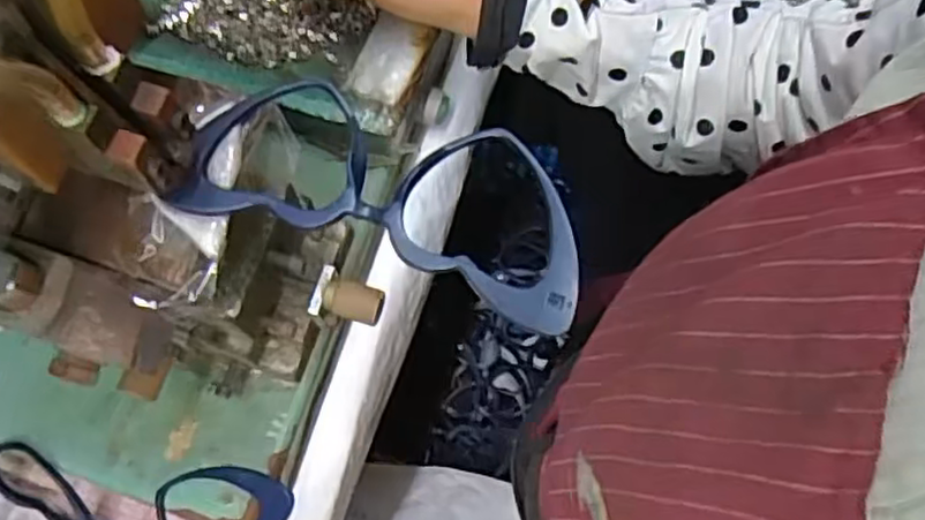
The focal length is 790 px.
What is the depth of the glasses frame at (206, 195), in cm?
27.4
